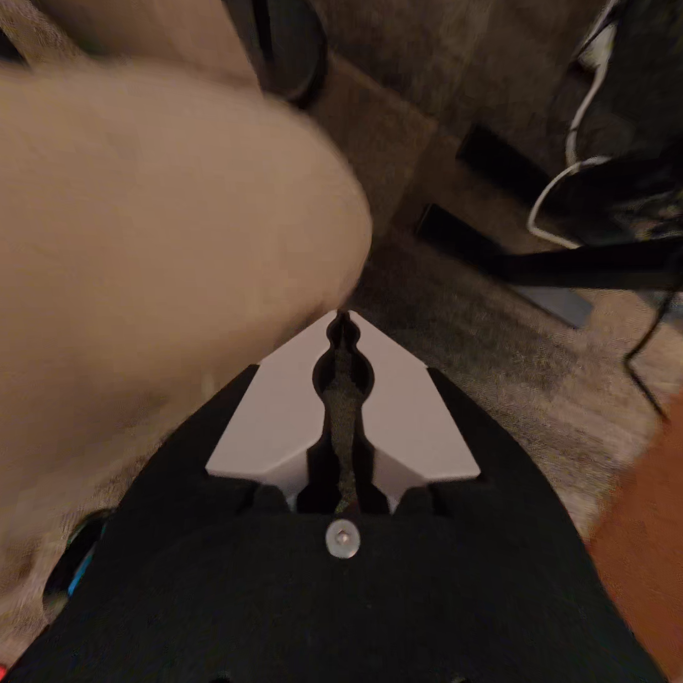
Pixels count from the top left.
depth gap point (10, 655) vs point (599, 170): 151 mm
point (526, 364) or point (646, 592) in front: point (646, 592)
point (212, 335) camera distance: 121 mm
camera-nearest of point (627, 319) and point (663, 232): point (663, 232)
